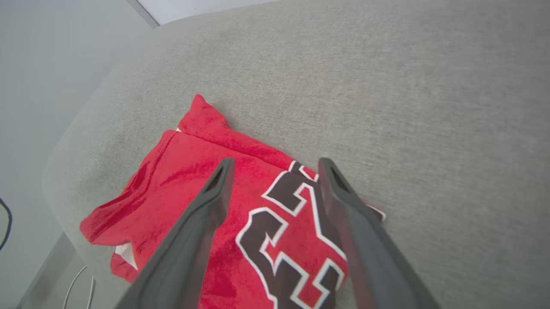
Q: What's the distance to the spot at pixel (357, 272) from the camera position? Answer in m.
A: about 0.066 metres
Q: What's the distance to the spot at pixel (302, 37) from the camera position? Answer in m.
A: about 0.265 metres
Q: What's the distance to the spot at pixel (420, 208) from the camera position? Answer in m.
A: about 0.134 metres
Q: What's the distance to the spot at pixel (197, 227) from the camera position? Answer in m.
A: about 0.070 metres
Q: What's the distance to the spot at pixel (412, 146) from the camera position? Answer in m.
A: about 0.153 metres
